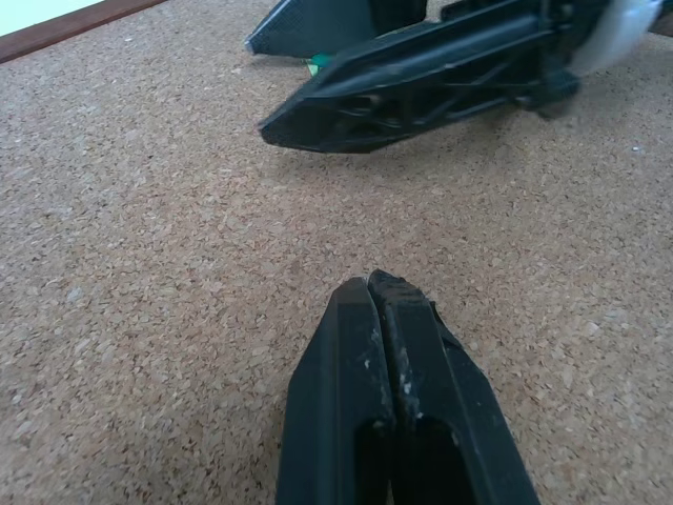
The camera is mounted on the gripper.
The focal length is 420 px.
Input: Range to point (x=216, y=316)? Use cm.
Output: 10.2 cm.
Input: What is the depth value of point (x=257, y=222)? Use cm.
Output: 12.1 cm.
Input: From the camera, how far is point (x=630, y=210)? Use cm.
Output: 12.8 cm.
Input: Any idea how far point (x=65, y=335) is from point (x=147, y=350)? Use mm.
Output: 21 mm.
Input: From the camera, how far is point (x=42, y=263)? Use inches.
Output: 4.3 in.
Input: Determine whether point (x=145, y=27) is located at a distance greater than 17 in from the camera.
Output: Nope.
